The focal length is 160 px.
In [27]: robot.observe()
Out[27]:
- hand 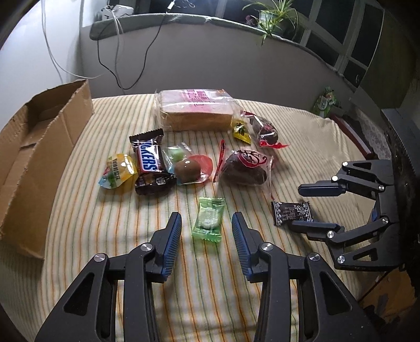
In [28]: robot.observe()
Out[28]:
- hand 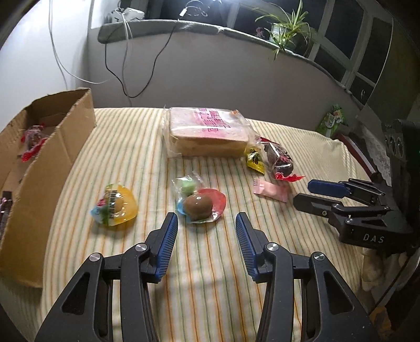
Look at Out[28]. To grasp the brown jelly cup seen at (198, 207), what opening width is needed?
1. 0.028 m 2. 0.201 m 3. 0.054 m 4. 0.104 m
1
